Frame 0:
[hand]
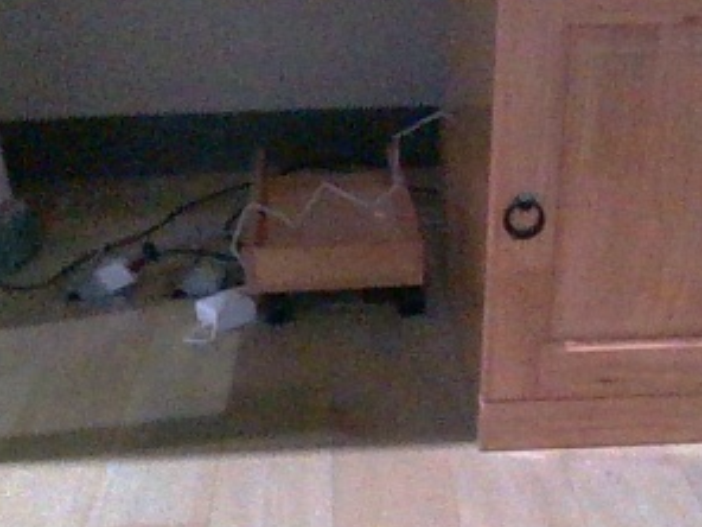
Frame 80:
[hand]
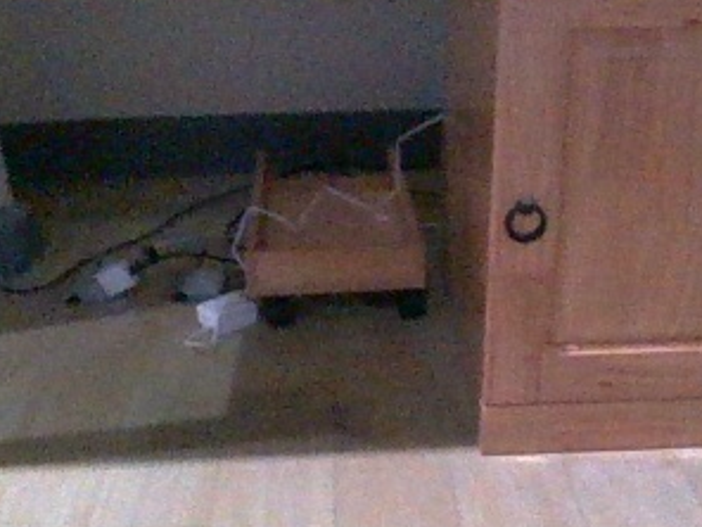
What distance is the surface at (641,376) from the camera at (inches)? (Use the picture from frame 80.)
40.1
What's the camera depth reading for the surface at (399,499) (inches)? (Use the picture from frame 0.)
38.5
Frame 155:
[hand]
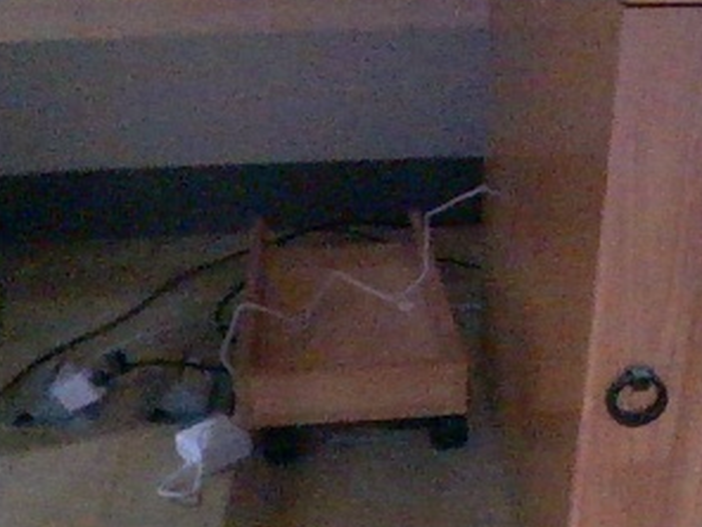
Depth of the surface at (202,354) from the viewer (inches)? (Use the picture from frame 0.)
50.5
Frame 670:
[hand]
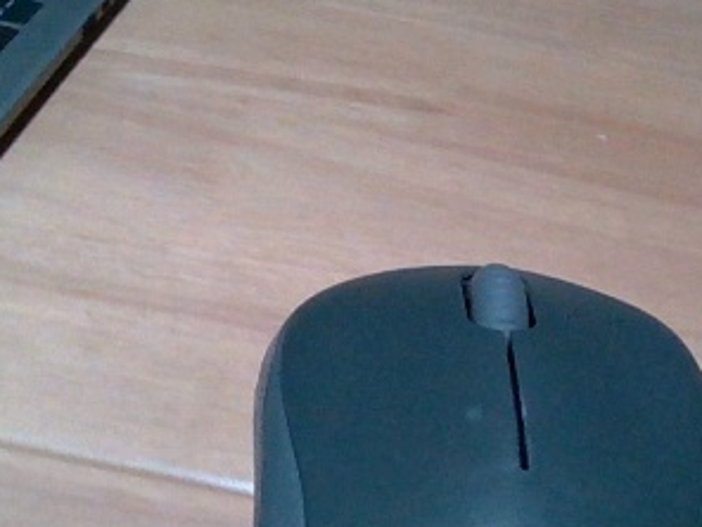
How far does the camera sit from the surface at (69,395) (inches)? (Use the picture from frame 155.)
46.6
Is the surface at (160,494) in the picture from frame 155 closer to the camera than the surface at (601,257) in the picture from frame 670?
No.
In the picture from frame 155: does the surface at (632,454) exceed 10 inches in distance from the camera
Yes.
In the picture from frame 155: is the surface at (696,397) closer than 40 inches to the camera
Yes.
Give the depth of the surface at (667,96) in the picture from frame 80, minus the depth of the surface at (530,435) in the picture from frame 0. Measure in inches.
-5.5
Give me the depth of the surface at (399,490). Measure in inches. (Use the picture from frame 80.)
39.0
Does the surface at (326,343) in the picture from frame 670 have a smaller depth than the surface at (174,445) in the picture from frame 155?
Yes.
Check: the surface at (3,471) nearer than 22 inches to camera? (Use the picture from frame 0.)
No.
